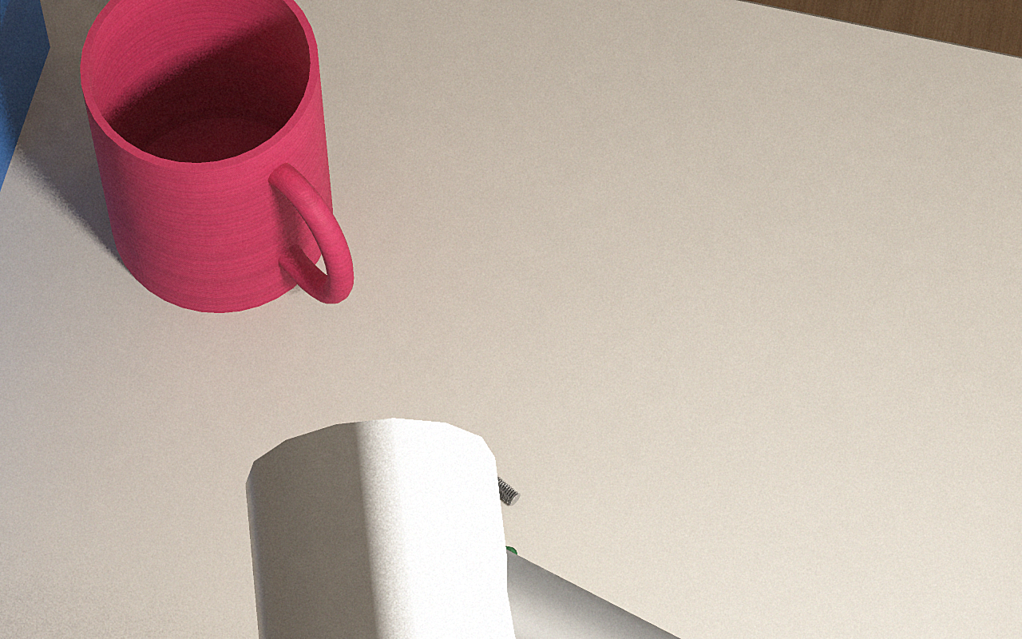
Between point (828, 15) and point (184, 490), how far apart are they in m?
0.937

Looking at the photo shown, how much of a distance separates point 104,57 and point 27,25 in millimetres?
79

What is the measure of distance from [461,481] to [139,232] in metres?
0.418

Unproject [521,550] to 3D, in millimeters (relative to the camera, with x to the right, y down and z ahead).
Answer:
(4, 85, 1412)

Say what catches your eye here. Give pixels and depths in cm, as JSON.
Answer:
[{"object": "mug", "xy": [211, 112], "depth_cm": 148.1}]

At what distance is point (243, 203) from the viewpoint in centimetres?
137.8

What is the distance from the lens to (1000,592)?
4.607 feet

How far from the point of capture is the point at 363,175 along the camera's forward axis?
1479mm

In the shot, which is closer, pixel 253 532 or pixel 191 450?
pixel 253 532

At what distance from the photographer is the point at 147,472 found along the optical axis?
4.677 ft

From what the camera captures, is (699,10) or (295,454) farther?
(699,10)

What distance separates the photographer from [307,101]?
4.470ft

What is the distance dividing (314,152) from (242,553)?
5.88 inches

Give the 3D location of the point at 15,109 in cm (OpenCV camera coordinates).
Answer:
(-18.9, -8.0, 147.2)

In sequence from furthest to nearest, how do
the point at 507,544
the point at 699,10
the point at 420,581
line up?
the point at 699,10 > the point at 507,544 > the point at 420,581

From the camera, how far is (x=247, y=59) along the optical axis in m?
1.441

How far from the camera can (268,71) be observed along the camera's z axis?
4.731ft

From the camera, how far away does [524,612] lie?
1028mm
